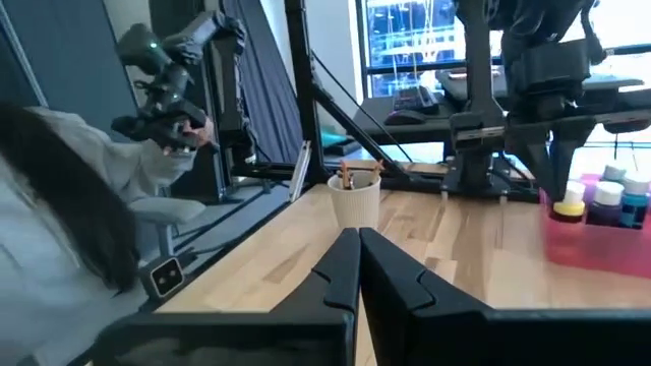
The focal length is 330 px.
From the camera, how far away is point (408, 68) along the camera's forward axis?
3555mm

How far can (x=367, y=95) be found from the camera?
3.812 metres

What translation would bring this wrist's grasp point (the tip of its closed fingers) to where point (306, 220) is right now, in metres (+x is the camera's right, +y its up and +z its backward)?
(-0.061, -0.053, -0.534)

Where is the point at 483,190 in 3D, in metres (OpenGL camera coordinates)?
(0.289, -0.014, -0.629)

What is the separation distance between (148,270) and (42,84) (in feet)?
5.108

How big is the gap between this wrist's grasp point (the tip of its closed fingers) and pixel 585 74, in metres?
0.297

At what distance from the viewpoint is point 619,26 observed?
2.563m

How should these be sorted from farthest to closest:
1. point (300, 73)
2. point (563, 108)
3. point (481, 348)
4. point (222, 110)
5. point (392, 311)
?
point (222, 110), point (300, 73), point (563, 108), point (392, 311), point (481, 348)

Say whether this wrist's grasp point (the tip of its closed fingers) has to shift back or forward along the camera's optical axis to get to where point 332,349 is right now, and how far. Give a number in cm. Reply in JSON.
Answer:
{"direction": "back", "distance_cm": 7.3}

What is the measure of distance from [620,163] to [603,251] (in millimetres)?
159

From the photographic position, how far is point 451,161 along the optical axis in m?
0.809

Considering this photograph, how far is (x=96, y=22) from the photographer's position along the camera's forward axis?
1638 millimetres

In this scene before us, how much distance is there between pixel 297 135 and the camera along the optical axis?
11.498 ft

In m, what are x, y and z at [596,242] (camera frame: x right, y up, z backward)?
(0.330, -0.074, -0.409)

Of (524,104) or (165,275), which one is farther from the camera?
(165,275)

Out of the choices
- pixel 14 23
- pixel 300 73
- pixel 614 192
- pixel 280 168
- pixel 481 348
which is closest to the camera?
pixel 481 348

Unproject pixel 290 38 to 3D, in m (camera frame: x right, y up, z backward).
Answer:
(-0.088, 0.305, -0.690)

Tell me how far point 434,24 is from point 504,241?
334.2cm

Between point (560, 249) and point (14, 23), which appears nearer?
point (560, 249)

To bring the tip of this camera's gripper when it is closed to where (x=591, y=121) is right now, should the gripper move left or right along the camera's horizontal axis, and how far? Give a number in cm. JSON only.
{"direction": "right", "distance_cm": 23.3}

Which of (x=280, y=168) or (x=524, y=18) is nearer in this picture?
(x=524, y=18)

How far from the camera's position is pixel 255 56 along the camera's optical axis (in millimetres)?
2871

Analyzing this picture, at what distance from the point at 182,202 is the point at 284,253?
1.998 ft

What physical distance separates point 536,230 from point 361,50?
3448 millimetres

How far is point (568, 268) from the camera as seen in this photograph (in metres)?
0.434

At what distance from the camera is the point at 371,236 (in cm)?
9.5

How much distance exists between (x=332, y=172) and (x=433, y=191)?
0.251m
